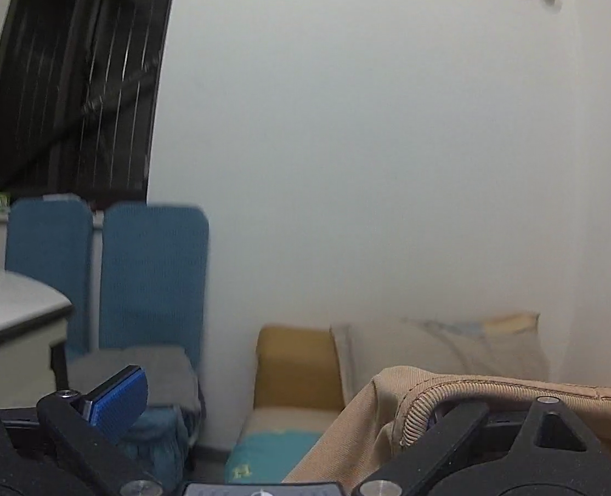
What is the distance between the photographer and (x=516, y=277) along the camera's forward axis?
1232mm

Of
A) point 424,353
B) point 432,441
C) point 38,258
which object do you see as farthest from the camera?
point 38,258

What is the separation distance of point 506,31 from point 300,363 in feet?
4.412

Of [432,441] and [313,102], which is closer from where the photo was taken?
[432,441]

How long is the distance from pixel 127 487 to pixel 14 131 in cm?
184.7

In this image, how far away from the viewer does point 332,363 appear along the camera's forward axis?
1.102 metres

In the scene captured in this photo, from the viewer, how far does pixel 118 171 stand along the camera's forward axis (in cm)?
133.2

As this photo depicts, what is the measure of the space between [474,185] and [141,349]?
46.45 inches

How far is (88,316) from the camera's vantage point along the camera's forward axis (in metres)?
1.230

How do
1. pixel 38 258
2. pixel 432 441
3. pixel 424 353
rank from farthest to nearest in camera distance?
1. pixel 38 258
2. pixel 424 353
3. pixel 432 441

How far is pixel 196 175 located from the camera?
4.110ft

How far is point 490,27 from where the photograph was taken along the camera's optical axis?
1202 millimetres

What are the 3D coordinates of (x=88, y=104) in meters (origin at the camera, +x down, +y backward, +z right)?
(-0.564, -1.329, -0.807)

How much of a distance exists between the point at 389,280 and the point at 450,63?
755 mm

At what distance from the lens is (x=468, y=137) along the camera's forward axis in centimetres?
122.0

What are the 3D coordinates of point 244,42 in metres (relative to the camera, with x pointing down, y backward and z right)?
(-0.683, -1.220, -0.184)

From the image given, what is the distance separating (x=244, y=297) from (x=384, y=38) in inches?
38.11

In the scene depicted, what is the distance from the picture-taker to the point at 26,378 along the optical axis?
0.506 metres

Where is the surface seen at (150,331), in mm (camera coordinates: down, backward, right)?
(266, -1220, -494)

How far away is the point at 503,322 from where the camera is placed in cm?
117.0

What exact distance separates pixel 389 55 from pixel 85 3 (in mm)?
1255

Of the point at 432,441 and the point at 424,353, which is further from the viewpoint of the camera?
the point at 424,353

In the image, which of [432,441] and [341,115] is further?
[341,115]
